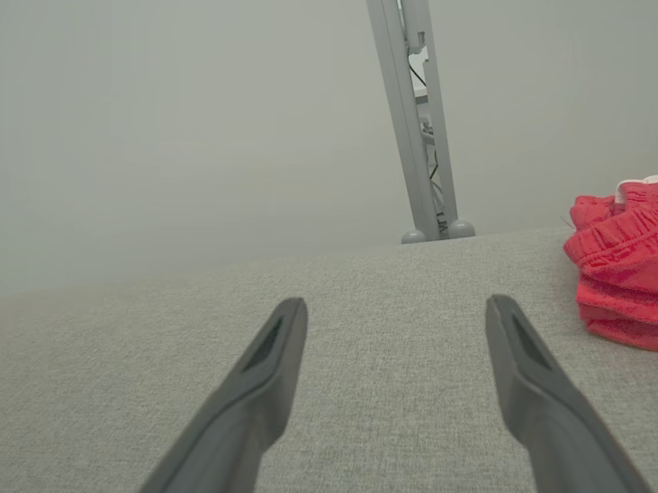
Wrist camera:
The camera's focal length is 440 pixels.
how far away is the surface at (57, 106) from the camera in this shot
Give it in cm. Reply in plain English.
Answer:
Looking through the camera, the surface at (57, 106) is about 71.6 centimetres away.
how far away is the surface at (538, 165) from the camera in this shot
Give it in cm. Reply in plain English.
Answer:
Looking through the camera, the surface at (538, 165) is about 58.4 centimetres away.
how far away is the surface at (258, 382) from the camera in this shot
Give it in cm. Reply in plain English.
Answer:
Looking through the camera, the surface at (258, 382) is about 8.3 centimetres away.
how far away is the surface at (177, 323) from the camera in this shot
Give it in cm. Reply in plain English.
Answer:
Looking through the camera, the surface at (177, 323) is about 34.2 centimetres away.
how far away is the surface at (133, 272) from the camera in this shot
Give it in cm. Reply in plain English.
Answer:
Looking through the camera, the surface at (133, 272) is about 84.7 centimetres away.
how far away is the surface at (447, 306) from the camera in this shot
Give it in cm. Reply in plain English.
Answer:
Looking through the camera, the surface at (447, 306) is about 26.5 centimetres away.
